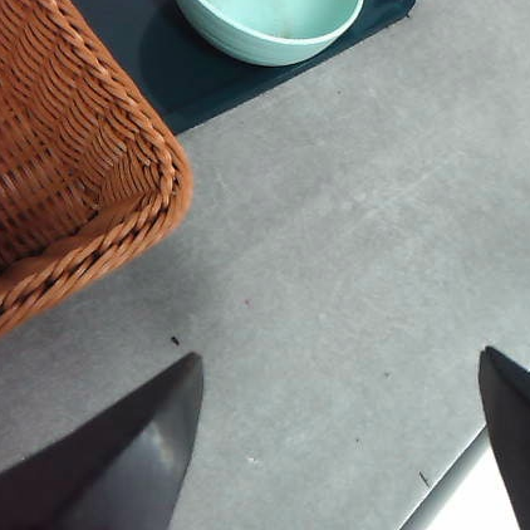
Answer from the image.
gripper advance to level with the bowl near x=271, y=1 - 315 mm.
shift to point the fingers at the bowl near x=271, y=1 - Left by 50 mm; up by 80 mm.
